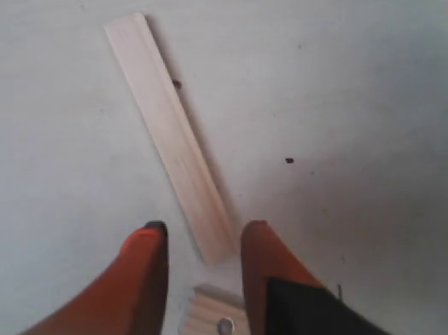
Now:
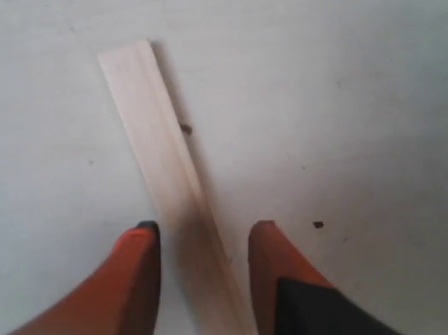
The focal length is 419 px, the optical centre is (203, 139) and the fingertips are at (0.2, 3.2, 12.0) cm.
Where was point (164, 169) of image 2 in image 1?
[161, 116]
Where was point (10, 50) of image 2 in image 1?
[34, 23]
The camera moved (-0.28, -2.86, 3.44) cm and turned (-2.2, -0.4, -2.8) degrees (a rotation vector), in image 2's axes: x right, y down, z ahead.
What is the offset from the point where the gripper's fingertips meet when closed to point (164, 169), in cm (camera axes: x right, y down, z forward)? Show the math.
Match in image 1: (161, 116)
Lens distortion: small
Without the rotation = (161, 116) rotated by (2.2, 0.4, 2.8) degrees = (165, 98)
Disparity in y = 98 − 169 = -71 px
Pixels from centre = 98 − 139 = -41 px
Depth = (focal length × move down − pixels from centre × move ahead) / disparity = (419 × (-2.86) − (-41) × 3.44) / (-71) = (-1198.34 − (-141.04)) / (-71) = -1057.3 / (-71) = 14.9 cm
Right of the camera = (x − centre x) × depth / focal length = (164 − 203) × 14.9 / 419 = -1.4 cm
Down from the camera = (y − centre y) × depth / focal length = (169 − 139) × 14.9 / 419 = 1.1 cm
Offset = (right, down, depth) − fingertips = (-1.4, 1.1, 14.9) − (0.2, 3.2, 12.0) = (-1.6, -2.1, 2.9) cm
Is that point where the fingertips would close? no
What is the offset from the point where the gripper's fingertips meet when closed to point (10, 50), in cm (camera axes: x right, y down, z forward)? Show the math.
Match in image 1: (34, 23)
Lens distortion: small
Without the rotation = (34, 23) rotated by (2.2, 0.4, 2.8) degrees = (42, -2)
Disparity in y = -2 − 50 = -52 px
Pixels from centre = -2 − 139 = -141 px
Depth = (focal length × move down − pixels from centre × move ahead) / disparity = (419 × (-2.86) − (-141) × 3.44) / (-52) = (-1198.34 − (-485.04)) / (-52) = -713.3 / (-52) = 13.7 cm
Right of the camera = (x − centre x) × depth / focal length = (10 − 203) × 13.7 / 419 = -6.3 cm
Down from the camera = (y − centre y) × depth / focal length = (50 − 139) × 13.7 / 419 = -2.9 cm
Offset = (right, down, depth) − fingertips = (-6.3, -2.9, 13.7) − (0.2, 3.2, 12.0) = (-6.5, -6.1, 1.7) cm
Is that point where the fingertips would close? no
